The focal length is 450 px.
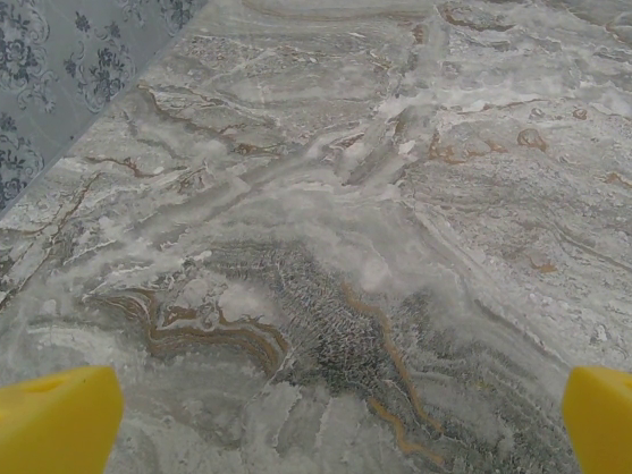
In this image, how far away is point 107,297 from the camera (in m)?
0.184

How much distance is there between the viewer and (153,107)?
0.260m

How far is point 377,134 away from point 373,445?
5.78 inches

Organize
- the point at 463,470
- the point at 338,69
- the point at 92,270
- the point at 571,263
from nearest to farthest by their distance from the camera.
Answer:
the point at 463,470, the point at 571,263, the point at 92,270, the point at 338,69

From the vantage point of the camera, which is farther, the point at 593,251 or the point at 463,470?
the point at 593,251

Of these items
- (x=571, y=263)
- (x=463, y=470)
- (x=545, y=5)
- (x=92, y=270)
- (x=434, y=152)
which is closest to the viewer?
(x=463, y=470)

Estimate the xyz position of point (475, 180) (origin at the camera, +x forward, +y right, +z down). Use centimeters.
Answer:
(20.0, 7.3, -2.6)

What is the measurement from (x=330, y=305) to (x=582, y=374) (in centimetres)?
9.8

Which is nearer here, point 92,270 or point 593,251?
point 593,251

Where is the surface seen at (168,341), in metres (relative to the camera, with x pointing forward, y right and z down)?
(0.169, -0.055, 0.039)

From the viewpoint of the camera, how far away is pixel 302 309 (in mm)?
171

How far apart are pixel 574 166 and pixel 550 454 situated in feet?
0.422

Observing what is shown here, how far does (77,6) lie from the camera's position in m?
0.307

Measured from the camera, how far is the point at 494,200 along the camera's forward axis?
192 millimetres

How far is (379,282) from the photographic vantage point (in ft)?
0.571

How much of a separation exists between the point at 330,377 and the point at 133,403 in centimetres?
6.9

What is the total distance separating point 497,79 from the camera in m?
0.243

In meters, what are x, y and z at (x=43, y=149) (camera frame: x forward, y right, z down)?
(0.308, -0.186, -0.060)

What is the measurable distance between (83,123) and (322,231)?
242 mm

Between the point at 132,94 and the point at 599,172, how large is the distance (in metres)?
0.258

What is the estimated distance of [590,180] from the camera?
0.633ft

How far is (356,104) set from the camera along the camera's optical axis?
0.242m
